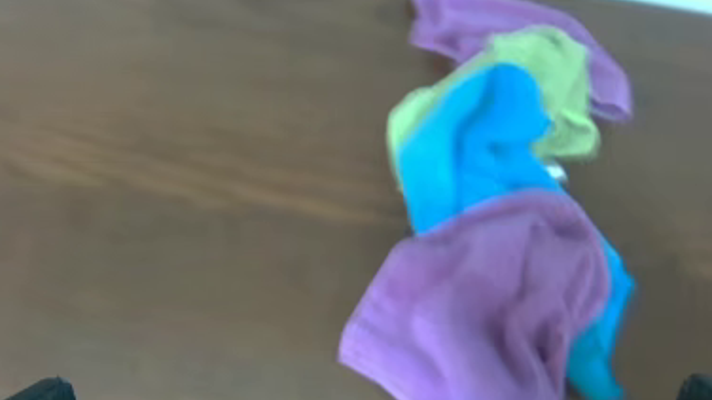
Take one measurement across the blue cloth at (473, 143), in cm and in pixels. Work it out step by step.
Physical size: about 12.9 cm
Edges: (398, 167), (548, 121)
Size in pixels = sqrt((548 - 398)^2 + (167 - 121)^2) = 157 px
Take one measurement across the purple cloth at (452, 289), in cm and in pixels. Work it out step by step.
Physical size: about 14.4 cm
Edges: (384, 261), (574, 339)
Size in pixels = sqrt((574 - 384)^2 + (339 - 261)^2) = 205 px
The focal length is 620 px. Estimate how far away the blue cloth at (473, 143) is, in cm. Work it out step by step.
Depth = focal length * physical size / size in pixels = 620 * 12.9 / 157 = 50.9 cm
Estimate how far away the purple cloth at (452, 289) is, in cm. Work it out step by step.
Depth = focal length * physical size / size in pixels = 620 * 14.4 / 205 = 43.6 cm
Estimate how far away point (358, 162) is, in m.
0.54
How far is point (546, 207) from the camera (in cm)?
46.5
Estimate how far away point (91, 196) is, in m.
0.49
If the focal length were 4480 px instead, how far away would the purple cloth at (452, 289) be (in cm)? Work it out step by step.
Depth = focal length * physical size / size in pixels = 4480 * 14.4 / 205 = 314.7 cm
